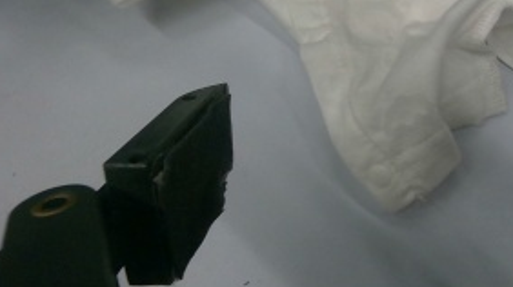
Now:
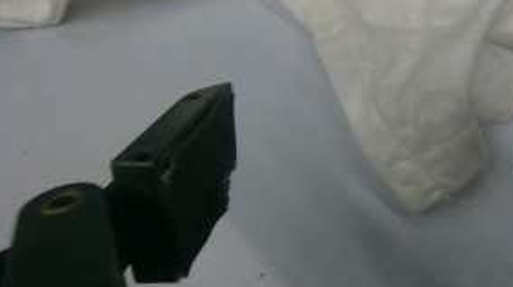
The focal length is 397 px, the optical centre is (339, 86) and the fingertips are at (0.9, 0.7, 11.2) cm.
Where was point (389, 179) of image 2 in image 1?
[365, 181]
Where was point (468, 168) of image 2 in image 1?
[440, 169]
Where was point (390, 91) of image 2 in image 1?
[365, 97]
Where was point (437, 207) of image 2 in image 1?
[412, 208]
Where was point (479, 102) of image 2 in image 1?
[452, 106]
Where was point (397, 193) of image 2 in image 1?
[373, 195]
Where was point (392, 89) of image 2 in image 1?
[367, 95]
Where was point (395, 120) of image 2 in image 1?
[369, 125]
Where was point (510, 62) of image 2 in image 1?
[484, 68]
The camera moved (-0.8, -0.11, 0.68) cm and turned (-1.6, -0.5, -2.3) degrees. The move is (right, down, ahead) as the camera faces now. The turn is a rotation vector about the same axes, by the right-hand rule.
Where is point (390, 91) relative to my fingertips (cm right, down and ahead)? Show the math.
Match in image 1: (365, 97)
Lens distortion: small
Corrected for the turn = (365, 97) rotated by (1.6, 0.5, 2.3) degrees = (368, 87)
Parallax in x = 368 − 390 = -22 px
Pixels from centre = 368 − 339 = 29 px
Depth = (focal length × move right − pixels from centre × move ahead) / parallax = (397 × (-0.8) − 29 × 0.68) / (-22) = (-317.6 − 19.72) / (-22) = -337.32 / (-22) = 15.3 cm
Right of the camera = (x − centre x) × depth / focal length = (390 − 339) × 15.3 / 397 = 2.0 cm
Down from the camera = (y − centre y) × depth / focal length = (91 − 86) × 15.3 / 397 = 0.2 cm
Offset = (right, down, depth) − fingertips = (2.0, 0.2, 15.3) − (0.9, 0.7, 11.2) = (1.1, -0.5, 4.1) cm
Would closing now pinch that exact spot? no
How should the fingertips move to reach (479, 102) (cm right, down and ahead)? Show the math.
Match in image 1: (452, 106)
Lens distortion: small
Corrected for the turn = (452, 106) rotated by (1.6, 0.5, 2.3) degrees = (455, 100)
Parallax in x = 455 − 479 = -24 px
Pixels from centre = 455 − 339 = 116 px
Depth = (focal length × move right − pixels from centre × move ahead) / parallax = (397 × (-0.8) − 116 × 0.68) / (-24) = (-317.6 − 78.88) / (-24) = -396.48 / (-24) = 16.5 cm
Right of the camera = (x − centre x) × depth / focal length = (479 − 339) × 16.5 / 397 = 5.8 cm
Down from the camera = (y − centre y) × depth / focal length = (102 − 86) × 16.5 / 397 = 0.7 cm
Offset = (right, down, depth) − fingertips = (5.8, 0.7, 16.5) − (0.9, 0.7, 11.2) = (4.9, 0.0, 5.3) cm
Would closing now pinch that exact spot? no
